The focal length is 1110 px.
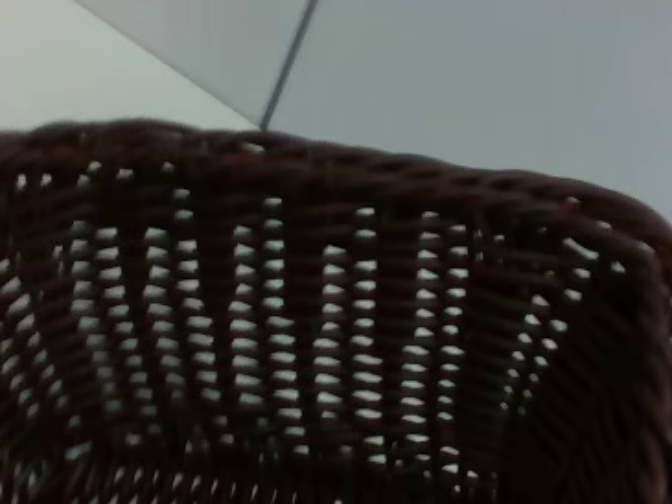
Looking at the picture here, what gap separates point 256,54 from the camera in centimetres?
50.0

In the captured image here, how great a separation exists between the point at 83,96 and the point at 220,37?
67 millimetres

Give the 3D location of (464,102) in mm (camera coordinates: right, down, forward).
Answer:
(53, -62, 460)

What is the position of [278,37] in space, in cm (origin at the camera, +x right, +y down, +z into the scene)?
(-2.5, -9.4, 49.0)

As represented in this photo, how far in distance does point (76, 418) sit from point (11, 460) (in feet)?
0.079

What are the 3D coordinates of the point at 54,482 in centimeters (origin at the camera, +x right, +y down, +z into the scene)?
(-8.7, 7.2, 34.5)

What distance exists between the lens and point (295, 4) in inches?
18.82

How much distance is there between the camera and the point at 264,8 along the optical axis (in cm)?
48.7

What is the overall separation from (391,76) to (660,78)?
0.366 feet

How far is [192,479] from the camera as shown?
13.99 inches

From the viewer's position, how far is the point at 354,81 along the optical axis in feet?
1.580

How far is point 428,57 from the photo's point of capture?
0.459 m

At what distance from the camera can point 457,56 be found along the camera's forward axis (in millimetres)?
452

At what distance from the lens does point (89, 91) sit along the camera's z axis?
0.494 metres

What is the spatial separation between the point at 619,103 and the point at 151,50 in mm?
223

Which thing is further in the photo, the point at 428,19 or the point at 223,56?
the point at 223,56

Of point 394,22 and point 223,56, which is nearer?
point 394,22

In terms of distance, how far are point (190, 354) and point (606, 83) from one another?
0.642ft

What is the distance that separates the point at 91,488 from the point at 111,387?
0.032m

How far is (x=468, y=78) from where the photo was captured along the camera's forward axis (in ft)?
1.489
